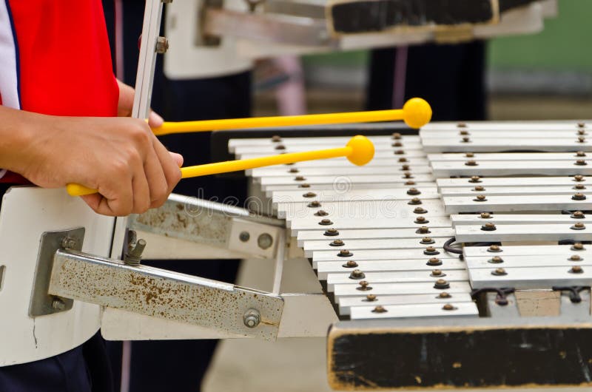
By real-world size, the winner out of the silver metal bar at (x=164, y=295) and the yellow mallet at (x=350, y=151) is the yellow mallet.
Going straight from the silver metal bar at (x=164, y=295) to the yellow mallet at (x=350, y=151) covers 1 ft.
